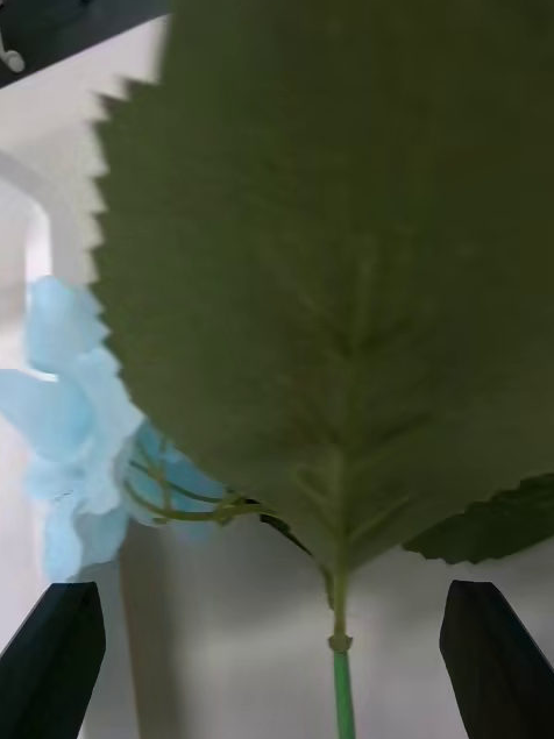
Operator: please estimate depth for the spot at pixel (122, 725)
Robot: 0.128m.
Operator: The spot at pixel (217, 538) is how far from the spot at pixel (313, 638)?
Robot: 0.047m.
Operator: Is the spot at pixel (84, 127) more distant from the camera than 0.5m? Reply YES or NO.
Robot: NO.
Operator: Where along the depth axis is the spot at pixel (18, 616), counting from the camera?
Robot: 0.170m.
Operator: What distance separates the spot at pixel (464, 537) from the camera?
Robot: 0.149m.
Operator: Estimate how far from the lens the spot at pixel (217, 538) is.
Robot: 0.168m.
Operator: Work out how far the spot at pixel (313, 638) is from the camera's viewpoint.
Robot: 0.149m.
